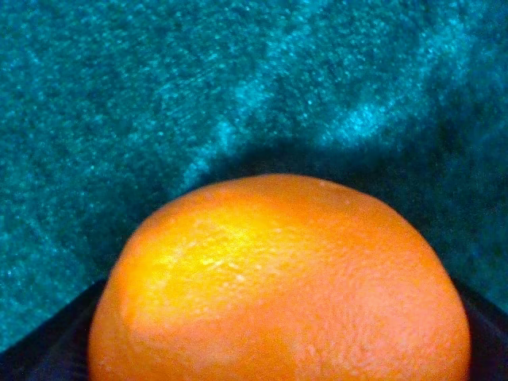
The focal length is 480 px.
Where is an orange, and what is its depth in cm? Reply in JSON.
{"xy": [278, 277], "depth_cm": 7.8}
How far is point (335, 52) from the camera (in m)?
0.11
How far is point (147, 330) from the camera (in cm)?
7.7
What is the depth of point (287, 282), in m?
0.08
